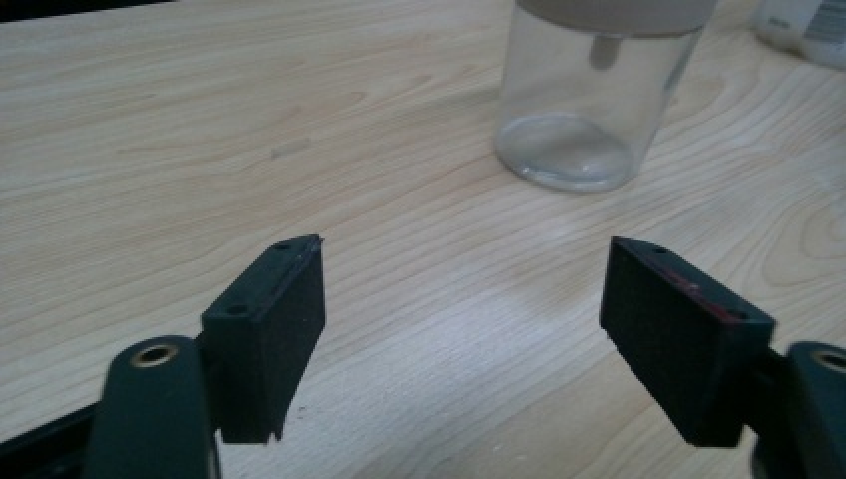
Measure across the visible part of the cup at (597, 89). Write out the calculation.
Actual size: about 7.2 cm
Opposite edges: (503, 78), (669, 99)
Size in the image = sqrt((669 - 503)^2 + (99 - 78)^2) = 167 px
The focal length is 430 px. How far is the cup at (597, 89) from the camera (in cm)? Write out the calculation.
Distance from the camera = focal length * actual size / size in the image = 430 * 7.2 / 167 = 18.5 cm
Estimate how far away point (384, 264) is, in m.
0.18
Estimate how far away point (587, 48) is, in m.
0.17
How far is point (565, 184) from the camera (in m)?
0.21
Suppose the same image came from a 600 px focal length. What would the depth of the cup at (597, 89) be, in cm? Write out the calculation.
Distance from the camera = focal length * actual size / size in the image = 600 * 7.2 / 167 = 25.9 cm
